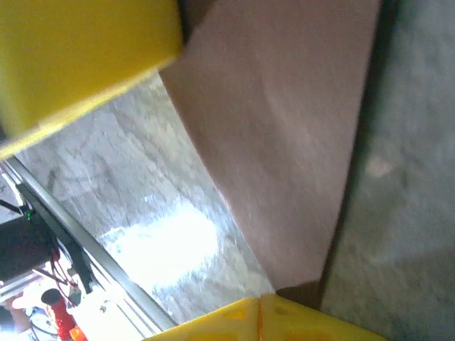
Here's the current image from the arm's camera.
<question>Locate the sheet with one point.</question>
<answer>(281, 144)</answer>
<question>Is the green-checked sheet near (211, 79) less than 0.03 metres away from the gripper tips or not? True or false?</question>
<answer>not found</answer>
